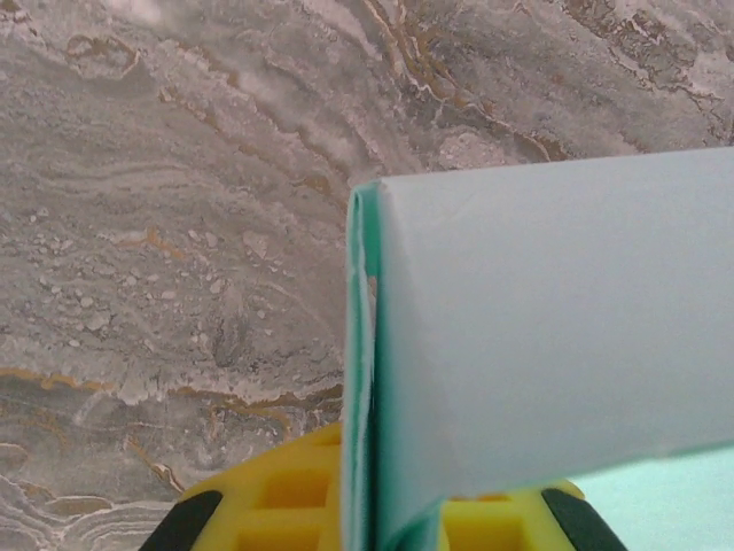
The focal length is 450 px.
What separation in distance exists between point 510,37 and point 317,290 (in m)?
0.16

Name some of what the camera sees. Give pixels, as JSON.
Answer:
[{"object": "paper box", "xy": [551, 321]}]

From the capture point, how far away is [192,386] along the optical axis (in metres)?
0.15

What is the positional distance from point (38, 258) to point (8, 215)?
1.6 centimetres

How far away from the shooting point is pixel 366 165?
18.5 centimetres

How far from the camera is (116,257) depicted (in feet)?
0.49

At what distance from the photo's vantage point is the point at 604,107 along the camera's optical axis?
235 mm

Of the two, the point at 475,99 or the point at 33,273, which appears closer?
the point at 33,273

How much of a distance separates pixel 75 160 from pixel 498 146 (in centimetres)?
17.0

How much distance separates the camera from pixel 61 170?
148 millimetres

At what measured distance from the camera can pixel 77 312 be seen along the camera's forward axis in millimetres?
144

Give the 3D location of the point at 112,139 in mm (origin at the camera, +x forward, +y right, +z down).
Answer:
(155, -90, -47)

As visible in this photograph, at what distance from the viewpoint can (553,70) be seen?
0.743 ft

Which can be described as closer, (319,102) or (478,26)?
(319,102)

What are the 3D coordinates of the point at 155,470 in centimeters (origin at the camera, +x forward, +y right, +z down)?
(14.5, -7.0, 6.3)

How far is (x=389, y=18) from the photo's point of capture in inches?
7.83

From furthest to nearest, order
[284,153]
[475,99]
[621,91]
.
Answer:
[621,91] → [475,99] → [284,153]

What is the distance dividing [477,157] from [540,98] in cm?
5.2
